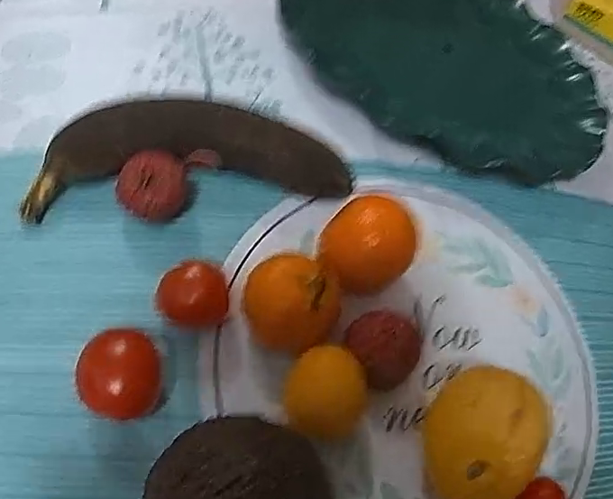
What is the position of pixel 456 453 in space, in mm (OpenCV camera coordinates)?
(57, 70, 186)

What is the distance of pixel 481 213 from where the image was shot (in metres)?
0.30

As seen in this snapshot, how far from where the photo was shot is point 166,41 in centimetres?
31.7

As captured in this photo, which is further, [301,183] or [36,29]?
[36,29]

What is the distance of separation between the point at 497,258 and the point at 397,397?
102 mm

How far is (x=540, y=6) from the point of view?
0.47 meters

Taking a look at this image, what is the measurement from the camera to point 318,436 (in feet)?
0.65

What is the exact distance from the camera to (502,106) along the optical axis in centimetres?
34.6

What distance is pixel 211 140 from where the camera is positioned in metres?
0.24

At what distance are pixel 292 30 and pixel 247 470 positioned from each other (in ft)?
0.82

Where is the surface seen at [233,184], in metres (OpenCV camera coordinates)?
(-0.034, -0.032, 0.266)

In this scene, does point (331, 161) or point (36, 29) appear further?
point (36, 29)

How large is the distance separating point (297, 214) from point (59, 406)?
0.456 ft

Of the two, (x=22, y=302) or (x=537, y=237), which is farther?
(x=537, y=237)

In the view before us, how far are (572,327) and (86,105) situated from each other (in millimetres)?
284

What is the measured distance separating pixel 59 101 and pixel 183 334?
0.15 meters

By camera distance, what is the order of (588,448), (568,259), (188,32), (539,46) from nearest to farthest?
(588,448)
(568,259)
(188,32)
(539,46)

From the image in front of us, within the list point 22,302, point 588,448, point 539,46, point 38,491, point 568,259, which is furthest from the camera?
point 539,46

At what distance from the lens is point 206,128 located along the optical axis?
24.4 centimetres

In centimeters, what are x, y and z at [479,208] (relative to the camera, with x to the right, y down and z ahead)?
(9.6, -2.5, 29.8)

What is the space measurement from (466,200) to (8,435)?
0.832 feet

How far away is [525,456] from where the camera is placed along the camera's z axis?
0.18 metres

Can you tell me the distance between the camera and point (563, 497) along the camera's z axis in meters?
0.20
